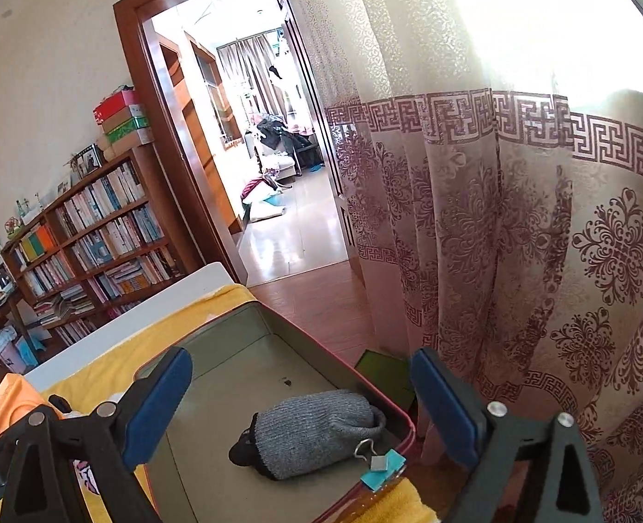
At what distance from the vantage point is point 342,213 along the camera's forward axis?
1.497 metres

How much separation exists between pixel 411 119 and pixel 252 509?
0.443 m

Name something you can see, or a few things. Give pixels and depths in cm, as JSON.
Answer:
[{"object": "teal binder clip", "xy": [383, 465], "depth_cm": 12.2}, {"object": "grey sock", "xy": [316, 430], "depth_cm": 16.8}, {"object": "patterned curtain", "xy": [514, 255], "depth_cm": 26.3}]

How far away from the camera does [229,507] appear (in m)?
0.157

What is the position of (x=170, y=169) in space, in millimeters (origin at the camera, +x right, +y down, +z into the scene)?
(-824, -514, 1348)

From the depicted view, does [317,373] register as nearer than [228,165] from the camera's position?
Yes

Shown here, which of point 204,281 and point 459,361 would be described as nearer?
point 459,361

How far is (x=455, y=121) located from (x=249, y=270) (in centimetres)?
206.6

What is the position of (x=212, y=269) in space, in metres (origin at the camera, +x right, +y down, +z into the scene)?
(-0.241, 0.018, 0.597)

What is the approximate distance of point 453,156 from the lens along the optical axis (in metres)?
0.230

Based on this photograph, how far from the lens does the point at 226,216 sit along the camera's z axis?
269.1 cm

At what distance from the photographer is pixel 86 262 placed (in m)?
1.347

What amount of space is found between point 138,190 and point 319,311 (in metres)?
1.178

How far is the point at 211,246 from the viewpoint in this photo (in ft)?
5.260

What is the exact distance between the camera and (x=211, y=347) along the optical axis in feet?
1.011

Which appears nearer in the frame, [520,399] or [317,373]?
[317,373]

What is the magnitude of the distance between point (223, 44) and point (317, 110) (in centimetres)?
439.9

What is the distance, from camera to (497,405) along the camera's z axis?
0.215 feet
